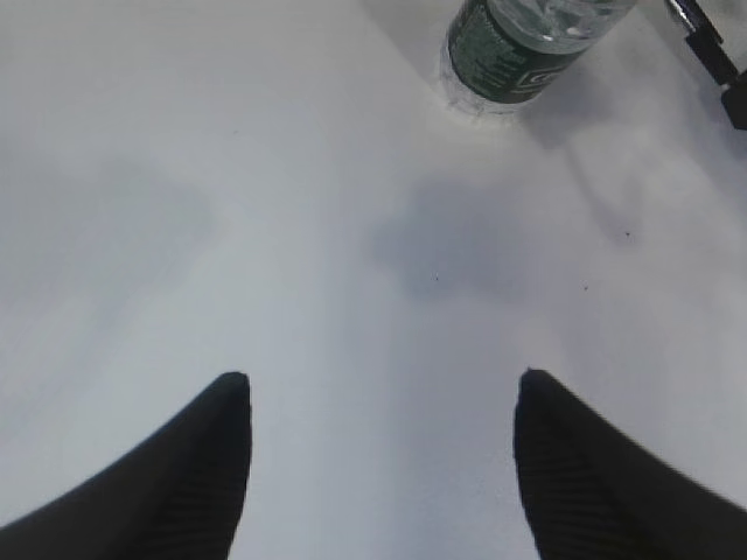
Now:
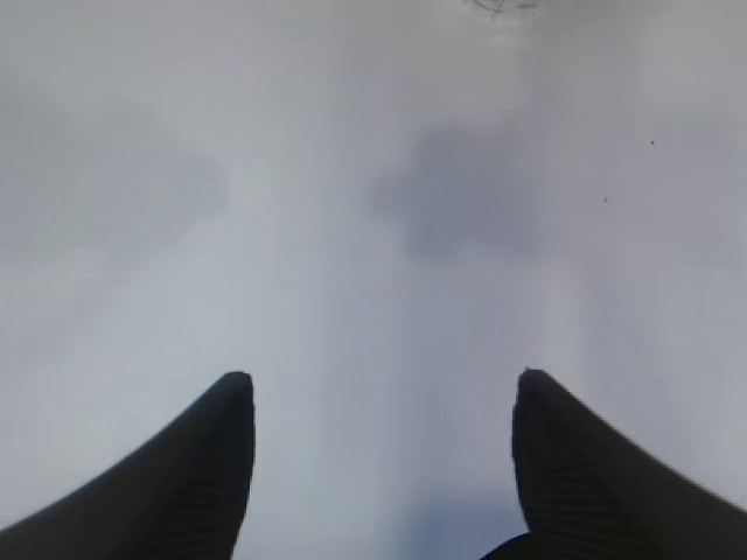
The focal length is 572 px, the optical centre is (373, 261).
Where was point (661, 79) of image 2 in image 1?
[631, 175]
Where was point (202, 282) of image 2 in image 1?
[199, 371]
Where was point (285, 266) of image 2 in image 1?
[280, 354]
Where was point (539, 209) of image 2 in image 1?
[523, 296]
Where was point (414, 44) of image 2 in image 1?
[402, 146]
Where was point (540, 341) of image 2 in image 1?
hidden
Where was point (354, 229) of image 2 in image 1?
[346, 317]
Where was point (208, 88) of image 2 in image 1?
[210, 186]
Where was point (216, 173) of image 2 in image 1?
[216, 265]
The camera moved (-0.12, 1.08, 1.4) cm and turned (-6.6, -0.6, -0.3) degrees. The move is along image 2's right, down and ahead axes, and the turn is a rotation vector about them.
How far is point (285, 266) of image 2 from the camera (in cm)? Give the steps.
Match in image 1: (280, 354)
Lens distortion: small
With the camera's turn undone = (280, 354) rotated by (6.6, 0.6, 0.3) degrees = (287, 287)
Disparity in y = 287 - 266 = 21 px
Pixels from centre = 287 - 261 = 26 px
Depth = (focal length * move down - pixels from centre * move ahead) / disparity = (572 * 1.08 - 26 * 1.4) / 21 = (617.76 - 36.4) / 21 = 581.36 / 21 = 27.7 cm
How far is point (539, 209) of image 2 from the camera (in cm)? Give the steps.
Match in image 1: (523, 296)
Lens distortion: small
With the camera's turn undone = (523, 296) rotated by (6.6, 0.6, 0.3) degrees = (529, 231)
Disparity in y = 231 - 209 = 22 px
Pixels from centre = 231 - 261 = -30 px
Depth = (focal length * move down - pixels from centre * move ahead) / disparity = (572 * 1.08 - (-30) * 1.4) / 22 = (617.76 - (-42)) / 22 = 659.76 / 22 = 30.0 cm
